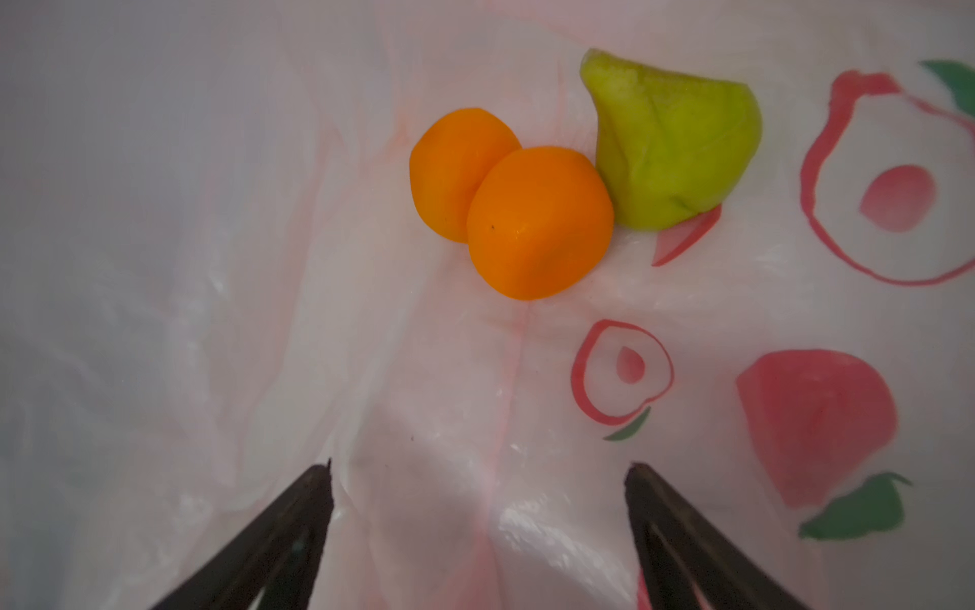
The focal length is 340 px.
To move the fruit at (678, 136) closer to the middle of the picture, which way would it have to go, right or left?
left
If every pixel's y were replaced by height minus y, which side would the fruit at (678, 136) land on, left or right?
right
